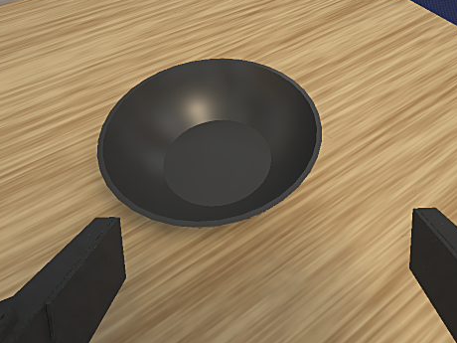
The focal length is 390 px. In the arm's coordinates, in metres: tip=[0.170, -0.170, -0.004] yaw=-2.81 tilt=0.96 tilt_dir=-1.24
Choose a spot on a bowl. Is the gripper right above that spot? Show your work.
Bowl: pixel (209, 142)
Spot straight below the gripper: (270, 327)
Offset right in the image ≈ -0.039 m
Offset up in the image ≈ 0.114 m
Image right, in the arm's axes = (cos(yaw), sin(yaw)) = (cos(-2.81), sin(-2.81)) = (-0.946, -0.326)
Image up, in the arm's axes = (-sin(yaw), cos(yaw)) = (0.326, -0.946)
Move = offset right × image right + offset up × image up = -0.039 × (-0.946, -0.326) + 0.114 × (0.326, -0.946) = (0.074, -0.095) m
New position = tip + move = (0.170, -0.170) + (0.074, -0.095) = (0.244, -0.265) m
Length of the move = √(0.074² + (-0.095)²) = 0.120 m
Lined up (within 0.02 m)? 0.120 ≥ 0.02, so no
